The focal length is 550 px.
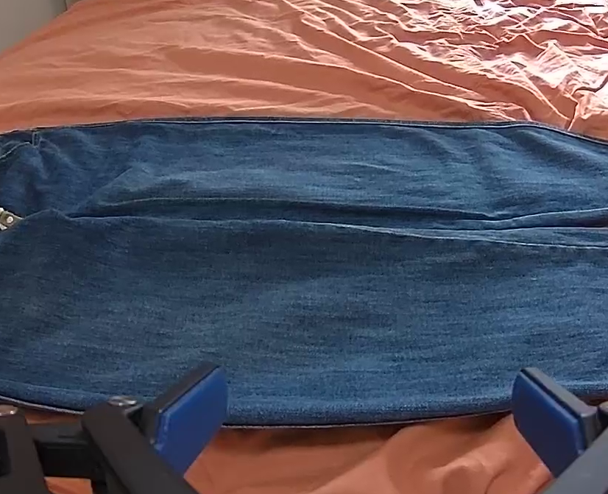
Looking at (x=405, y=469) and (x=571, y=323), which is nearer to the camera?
(x=405, y=469)

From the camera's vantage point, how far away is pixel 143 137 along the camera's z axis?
669 millimetres

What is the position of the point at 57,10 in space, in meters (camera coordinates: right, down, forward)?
(-0.986, -0.903, 1.849)

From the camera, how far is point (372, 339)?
16.08 inches

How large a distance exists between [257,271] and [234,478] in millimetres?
195

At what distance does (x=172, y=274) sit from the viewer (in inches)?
18.36

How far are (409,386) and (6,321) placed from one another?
0.340m

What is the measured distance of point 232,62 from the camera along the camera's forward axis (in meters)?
0.814

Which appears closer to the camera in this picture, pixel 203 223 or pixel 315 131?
pixel 203 223

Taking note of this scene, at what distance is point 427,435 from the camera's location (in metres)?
0.323

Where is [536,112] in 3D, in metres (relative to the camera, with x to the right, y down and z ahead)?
(0.306, -0.181, 0.669)

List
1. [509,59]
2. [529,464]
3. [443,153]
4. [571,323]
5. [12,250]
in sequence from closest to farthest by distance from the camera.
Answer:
[529,464], [571,323], [12,250], [443,153], [509,59]

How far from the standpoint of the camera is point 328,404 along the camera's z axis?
1.121 ft

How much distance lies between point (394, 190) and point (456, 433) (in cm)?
29.5

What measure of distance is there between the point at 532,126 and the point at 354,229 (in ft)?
1.000

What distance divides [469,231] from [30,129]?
0.602m

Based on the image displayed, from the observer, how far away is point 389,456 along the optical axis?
315 mm

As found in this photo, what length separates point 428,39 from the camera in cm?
88.9

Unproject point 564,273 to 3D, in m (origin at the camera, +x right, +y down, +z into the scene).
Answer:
(0.220, 0.023, 0.430)

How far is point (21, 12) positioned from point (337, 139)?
1.605 m

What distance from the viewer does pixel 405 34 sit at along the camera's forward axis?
0.906m

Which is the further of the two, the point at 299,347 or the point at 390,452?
the point at 299,347

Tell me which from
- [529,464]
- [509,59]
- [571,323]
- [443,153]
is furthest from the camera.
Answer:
[509,59]
